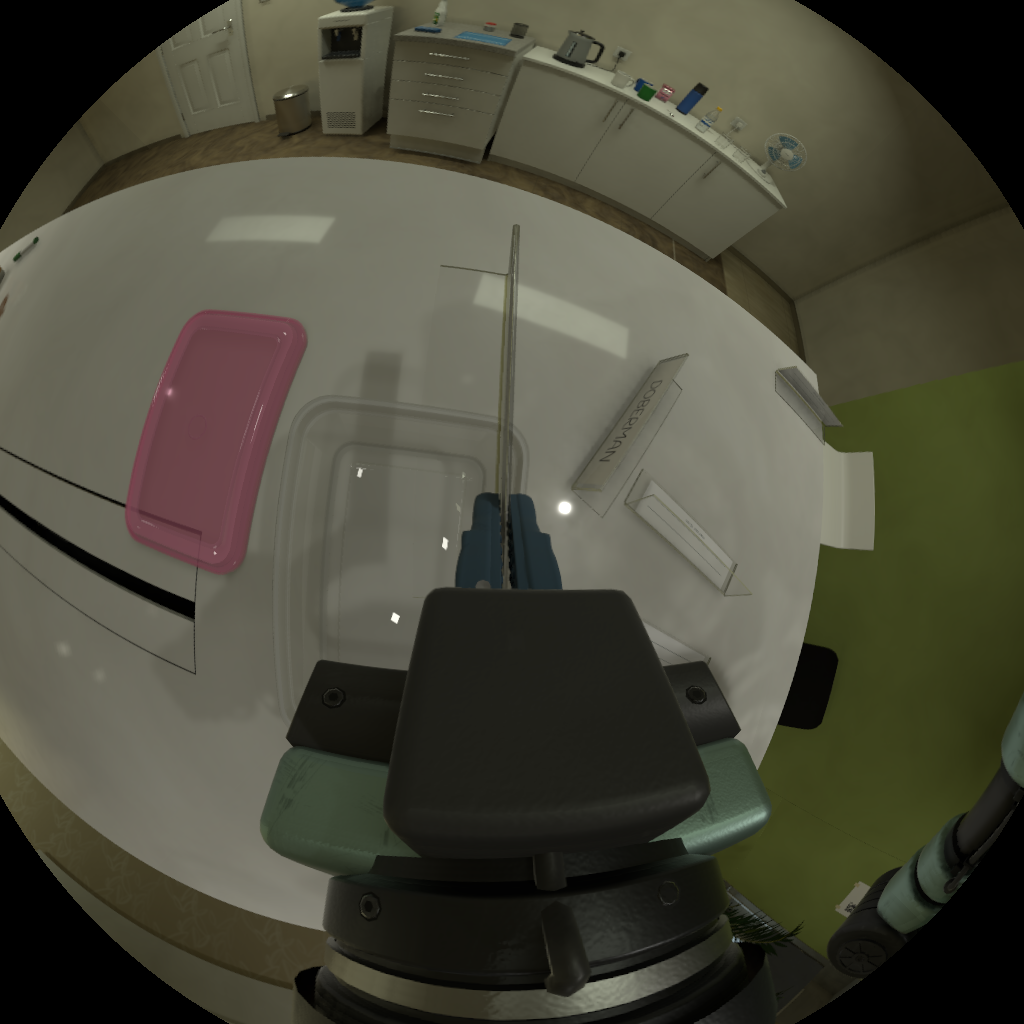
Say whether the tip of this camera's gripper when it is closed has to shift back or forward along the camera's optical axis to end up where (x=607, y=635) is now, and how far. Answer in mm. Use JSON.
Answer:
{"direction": "back", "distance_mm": 126}

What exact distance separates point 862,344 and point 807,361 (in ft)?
1.917

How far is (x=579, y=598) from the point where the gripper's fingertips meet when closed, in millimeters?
121

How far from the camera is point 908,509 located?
82.4cm

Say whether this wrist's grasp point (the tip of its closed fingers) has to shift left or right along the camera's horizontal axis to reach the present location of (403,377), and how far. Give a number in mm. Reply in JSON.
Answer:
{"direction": "left", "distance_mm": 96}

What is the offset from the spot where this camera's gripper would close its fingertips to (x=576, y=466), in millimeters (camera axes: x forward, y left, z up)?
(174, -68, 44)

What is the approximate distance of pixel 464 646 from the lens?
39 millimetres

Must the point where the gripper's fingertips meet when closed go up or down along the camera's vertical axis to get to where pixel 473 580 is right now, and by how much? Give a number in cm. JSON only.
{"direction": "down", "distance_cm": 2.2}

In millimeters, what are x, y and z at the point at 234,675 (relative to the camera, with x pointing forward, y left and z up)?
(243, 271, -160)

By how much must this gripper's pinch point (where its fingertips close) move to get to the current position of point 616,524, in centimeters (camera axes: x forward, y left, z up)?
(18.5, -11.2, -1.4)

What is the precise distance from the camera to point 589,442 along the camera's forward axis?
1.142ft

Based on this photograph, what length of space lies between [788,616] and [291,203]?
95.5 cm

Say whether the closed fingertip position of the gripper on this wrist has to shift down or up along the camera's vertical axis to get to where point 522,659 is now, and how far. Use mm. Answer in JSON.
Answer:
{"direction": "down", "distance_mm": 18}

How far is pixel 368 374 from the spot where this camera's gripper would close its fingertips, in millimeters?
217

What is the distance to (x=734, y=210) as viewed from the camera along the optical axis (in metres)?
1.295

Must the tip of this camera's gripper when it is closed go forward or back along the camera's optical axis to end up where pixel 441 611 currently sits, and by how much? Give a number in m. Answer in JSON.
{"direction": "back", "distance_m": 0.124}

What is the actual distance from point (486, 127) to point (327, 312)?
2.053 m

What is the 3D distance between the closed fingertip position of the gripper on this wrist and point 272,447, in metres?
0.240

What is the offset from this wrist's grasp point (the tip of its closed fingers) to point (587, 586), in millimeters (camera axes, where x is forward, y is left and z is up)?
(174, -80, -76)

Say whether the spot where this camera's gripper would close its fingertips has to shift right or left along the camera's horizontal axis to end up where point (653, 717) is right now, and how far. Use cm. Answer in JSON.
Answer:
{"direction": "right", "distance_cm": 1.9}
